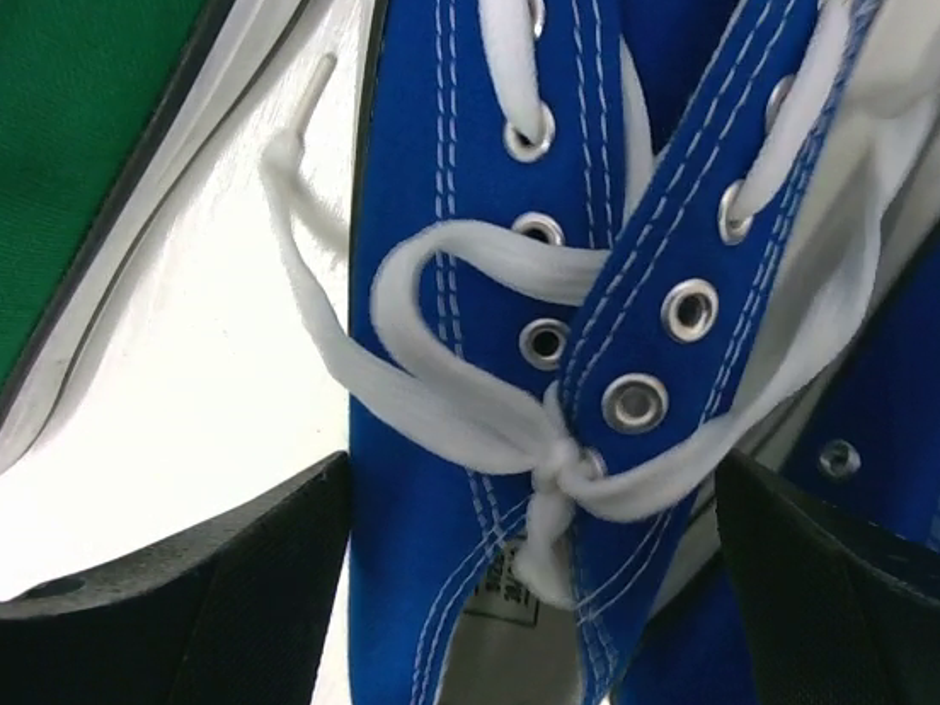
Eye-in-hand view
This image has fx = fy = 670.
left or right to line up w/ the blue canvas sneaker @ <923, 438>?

The answer is right.

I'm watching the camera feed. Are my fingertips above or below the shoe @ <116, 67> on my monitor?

In the picture, the fingertips are below the shoe @ <116, 67>.

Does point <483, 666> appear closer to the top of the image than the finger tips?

No.

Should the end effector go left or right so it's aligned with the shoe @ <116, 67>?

Left, that's it.

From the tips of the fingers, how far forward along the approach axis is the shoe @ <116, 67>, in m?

0.037 m ahead.

